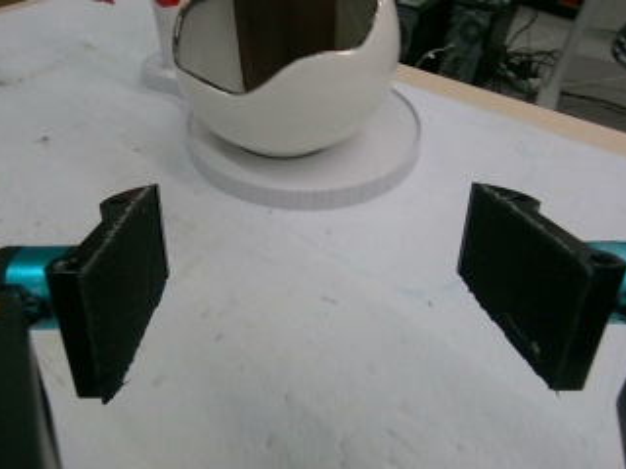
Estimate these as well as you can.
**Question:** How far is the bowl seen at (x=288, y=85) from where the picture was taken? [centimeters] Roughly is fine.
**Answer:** 21 cm.

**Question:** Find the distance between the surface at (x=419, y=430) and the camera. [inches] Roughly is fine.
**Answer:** 7 in.

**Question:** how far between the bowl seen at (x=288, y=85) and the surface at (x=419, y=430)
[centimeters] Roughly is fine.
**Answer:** 16 cm.

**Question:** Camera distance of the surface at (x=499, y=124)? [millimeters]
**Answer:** 336 mm.

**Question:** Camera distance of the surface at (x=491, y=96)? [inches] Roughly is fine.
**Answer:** 15 in.

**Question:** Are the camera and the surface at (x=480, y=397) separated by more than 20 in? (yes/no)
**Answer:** No.

